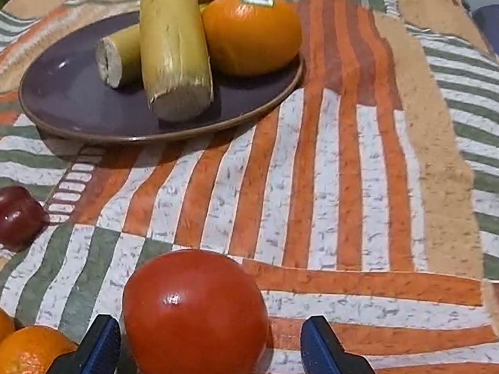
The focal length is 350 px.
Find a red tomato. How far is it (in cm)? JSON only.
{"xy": [196, 321], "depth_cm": 9.6}
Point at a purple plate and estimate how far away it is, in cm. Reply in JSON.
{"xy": [61, 113], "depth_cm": 18.8}
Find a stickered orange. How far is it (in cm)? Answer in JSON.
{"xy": [253, 35], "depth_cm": 17.1}
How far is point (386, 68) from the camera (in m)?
0.197
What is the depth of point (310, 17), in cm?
24.7
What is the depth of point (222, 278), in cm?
10.2
